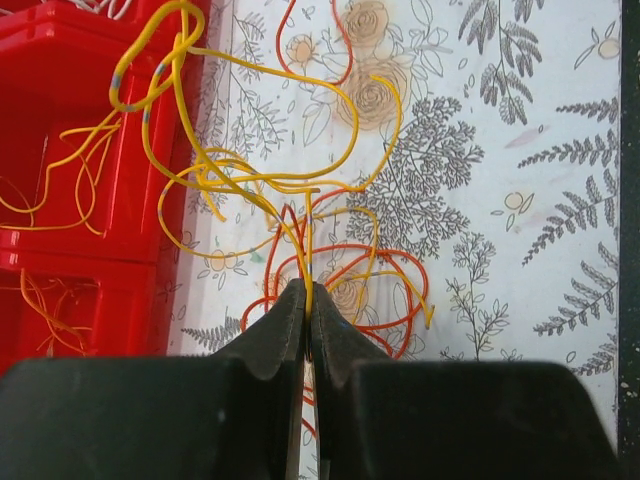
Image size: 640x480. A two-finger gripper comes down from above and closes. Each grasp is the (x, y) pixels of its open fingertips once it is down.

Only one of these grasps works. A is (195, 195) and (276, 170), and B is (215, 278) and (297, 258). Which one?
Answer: A

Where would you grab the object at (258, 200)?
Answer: [[223, 202], [256, 172]]

